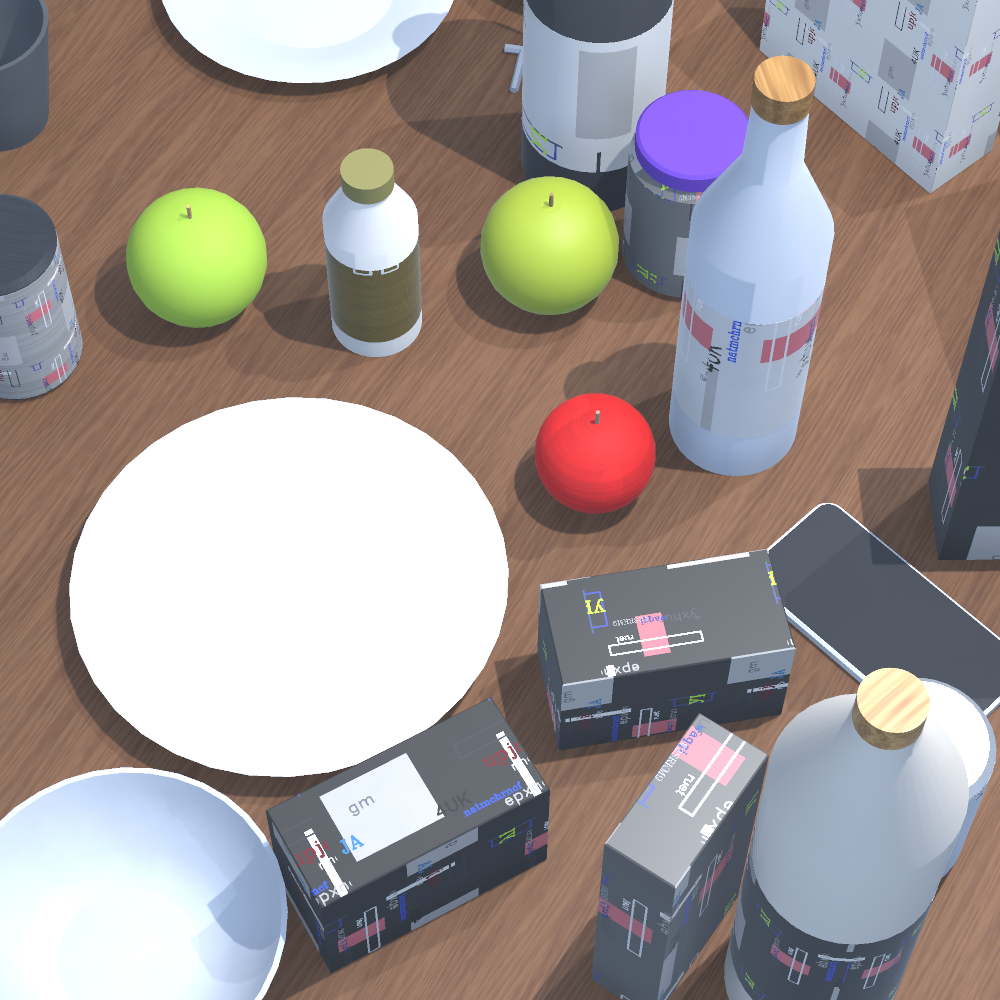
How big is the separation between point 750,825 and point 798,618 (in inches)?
7.72

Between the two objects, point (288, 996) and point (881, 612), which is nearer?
point (288, 996)

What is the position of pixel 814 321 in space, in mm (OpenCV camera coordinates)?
(172, -97, 1322)

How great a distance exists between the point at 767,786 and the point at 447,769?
0.22 m

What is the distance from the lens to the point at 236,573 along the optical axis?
137.9 centimetres

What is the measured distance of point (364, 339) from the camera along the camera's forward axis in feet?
4.76

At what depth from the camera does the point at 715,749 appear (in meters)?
1.14

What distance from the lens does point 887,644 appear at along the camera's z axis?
4.432 ft

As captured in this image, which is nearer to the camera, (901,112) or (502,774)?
(502,774)

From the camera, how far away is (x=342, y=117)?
156.5cm

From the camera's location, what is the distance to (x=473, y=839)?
3.985ft

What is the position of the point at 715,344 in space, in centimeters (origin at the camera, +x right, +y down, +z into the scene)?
(11.7, -8.5, 131.9)

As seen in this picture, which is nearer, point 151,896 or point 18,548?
point 151,896

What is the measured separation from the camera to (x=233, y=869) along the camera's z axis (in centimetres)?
126.2

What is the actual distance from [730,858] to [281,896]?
0.23 m

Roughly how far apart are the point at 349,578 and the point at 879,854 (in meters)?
0.44

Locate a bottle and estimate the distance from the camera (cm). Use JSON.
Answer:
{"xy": [847, 846], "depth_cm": 103.0}

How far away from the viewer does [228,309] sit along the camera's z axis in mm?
1438
